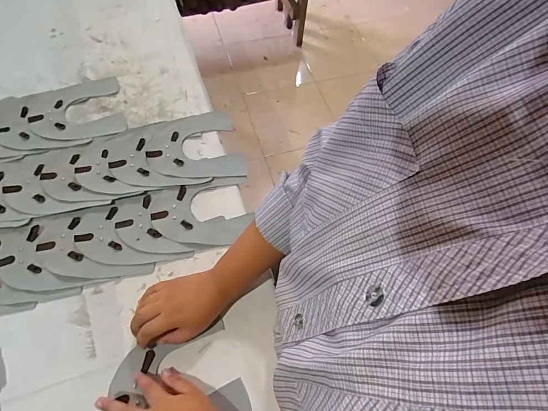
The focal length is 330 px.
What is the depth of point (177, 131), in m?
0.585
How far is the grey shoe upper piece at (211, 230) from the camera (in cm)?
52.5
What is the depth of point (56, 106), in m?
0.614
